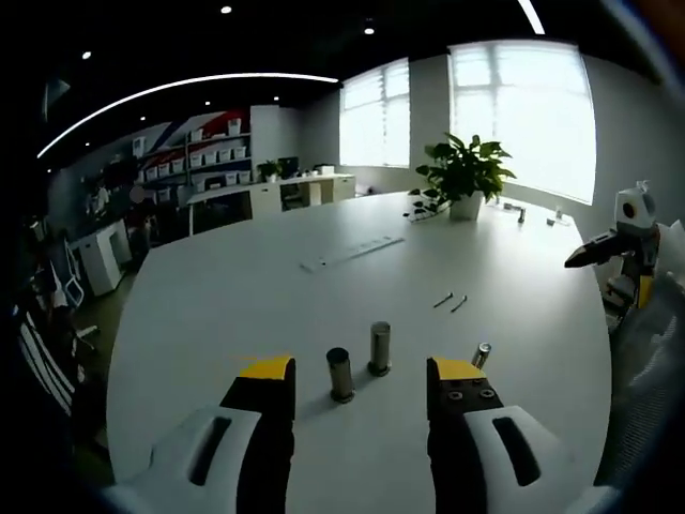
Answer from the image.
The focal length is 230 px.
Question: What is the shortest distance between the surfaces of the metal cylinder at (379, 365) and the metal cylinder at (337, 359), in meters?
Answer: 0.033 m

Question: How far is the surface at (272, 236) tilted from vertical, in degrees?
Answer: 90°

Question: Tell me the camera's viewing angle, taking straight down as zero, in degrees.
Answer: 66°

